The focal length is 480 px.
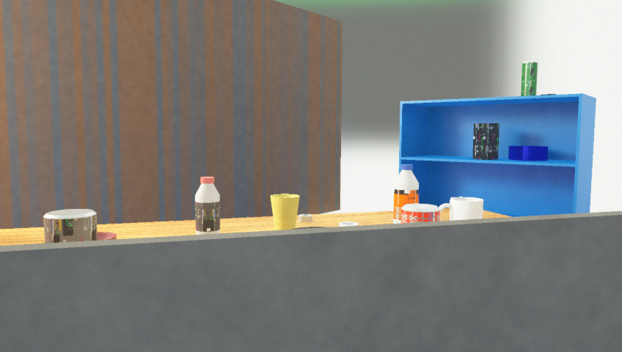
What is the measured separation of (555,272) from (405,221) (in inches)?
8.65

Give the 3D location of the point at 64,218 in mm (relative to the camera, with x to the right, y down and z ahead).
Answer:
(-368, 64, 714)

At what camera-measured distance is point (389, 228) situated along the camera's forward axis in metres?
0.417

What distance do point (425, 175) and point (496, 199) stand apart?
325 millimetres

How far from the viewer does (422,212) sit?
646 mm

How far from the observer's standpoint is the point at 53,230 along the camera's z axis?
715mm

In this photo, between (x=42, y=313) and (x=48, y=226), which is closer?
(x=42, y=313)

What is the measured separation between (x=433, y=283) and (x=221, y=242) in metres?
0.196

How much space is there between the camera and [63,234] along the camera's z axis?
2.346 feet

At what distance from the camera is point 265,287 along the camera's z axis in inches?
15.23

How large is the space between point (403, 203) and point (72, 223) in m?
0.777

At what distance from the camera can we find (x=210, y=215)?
1.068m

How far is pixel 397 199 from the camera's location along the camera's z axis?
1231 millimetres

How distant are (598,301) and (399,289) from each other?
9.19 inches

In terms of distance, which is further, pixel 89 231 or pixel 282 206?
pixel 282 206

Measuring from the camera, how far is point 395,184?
1236 millimetres

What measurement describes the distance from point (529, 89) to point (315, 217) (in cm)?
99.2

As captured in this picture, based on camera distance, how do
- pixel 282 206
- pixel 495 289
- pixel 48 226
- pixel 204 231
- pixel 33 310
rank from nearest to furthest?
pixel 33 310 < pixel 495 289 < pixel 48 226 < pixel 204 231 < pixel 282 206

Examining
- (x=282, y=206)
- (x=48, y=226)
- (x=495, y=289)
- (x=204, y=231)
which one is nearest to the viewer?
(x=495, y=289)

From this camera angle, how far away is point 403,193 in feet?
4.001

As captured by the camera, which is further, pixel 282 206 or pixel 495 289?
pixel 282 206

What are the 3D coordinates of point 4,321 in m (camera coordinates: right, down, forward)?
(-0.213, 0.101, 0.332)

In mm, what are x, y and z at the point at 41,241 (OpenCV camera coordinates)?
(-580, 141, 1030)
